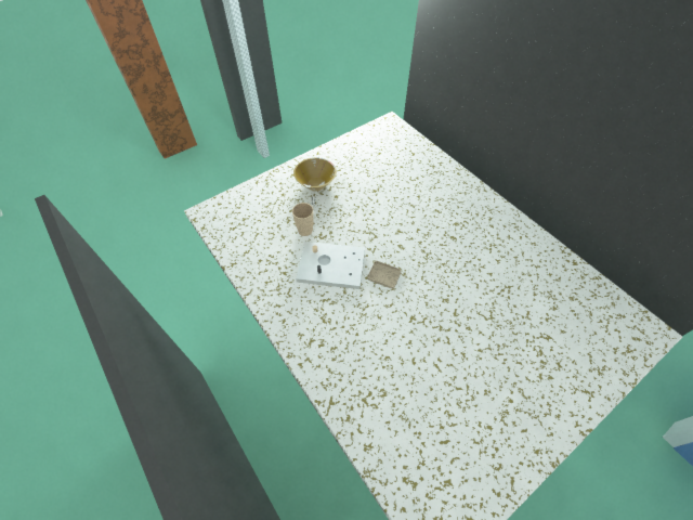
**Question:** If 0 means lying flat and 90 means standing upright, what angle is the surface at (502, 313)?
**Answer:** approximately 0 deg

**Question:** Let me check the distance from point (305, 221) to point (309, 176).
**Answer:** approximately 21.6 centimeters

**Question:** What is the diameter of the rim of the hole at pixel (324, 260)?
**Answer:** approximately 3.1 centimeters

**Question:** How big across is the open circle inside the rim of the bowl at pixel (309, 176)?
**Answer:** approximately 10.8 centimeters

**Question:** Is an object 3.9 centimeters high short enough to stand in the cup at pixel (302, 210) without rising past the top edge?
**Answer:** yep

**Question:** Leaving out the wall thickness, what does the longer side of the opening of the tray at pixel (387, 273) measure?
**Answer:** approximately 6.5 centimeters

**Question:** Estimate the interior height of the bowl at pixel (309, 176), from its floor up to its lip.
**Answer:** approximately 4.5 centimeters

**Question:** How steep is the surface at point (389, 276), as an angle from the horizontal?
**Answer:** approximately 1 deg

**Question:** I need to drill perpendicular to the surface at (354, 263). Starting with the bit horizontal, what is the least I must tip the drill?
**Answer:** approximately 90 deg

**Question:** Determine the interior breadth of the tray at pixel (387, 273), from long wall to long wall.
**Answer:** approximately 5.2 centimeters

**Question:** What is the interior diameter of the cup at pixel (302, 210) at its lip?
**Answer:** approximately 4.8 centimeters

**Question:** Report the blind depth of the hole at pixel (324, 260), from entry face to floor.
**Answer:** approximately 1.3 centimeters

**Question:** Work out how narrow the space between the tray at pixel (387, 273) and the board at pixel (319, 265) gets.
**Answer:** approximately 1.4 centimeters

